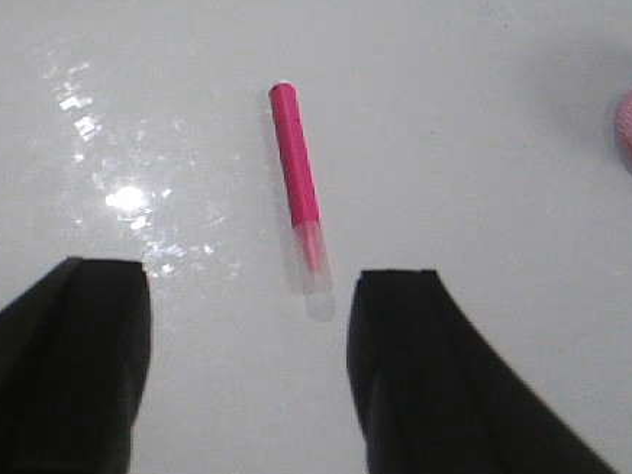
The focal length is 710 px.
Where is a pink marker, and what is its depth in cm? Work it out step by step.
Location: (293, 152)
Edges: (281, 83), (318, 292)
Apparent span = sqrt((318 - 281)^2 + (292 - 83)^2) = 212 px
Physical span: about 12.5 cm
Distance from the camera = focal length * physical span / apparent span = 710 * 12.5 / 212 = 41.9 cm
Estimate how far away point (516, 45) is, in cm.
46.5
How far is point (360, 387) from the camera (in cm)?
10.7
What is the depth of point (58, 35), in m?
0.456
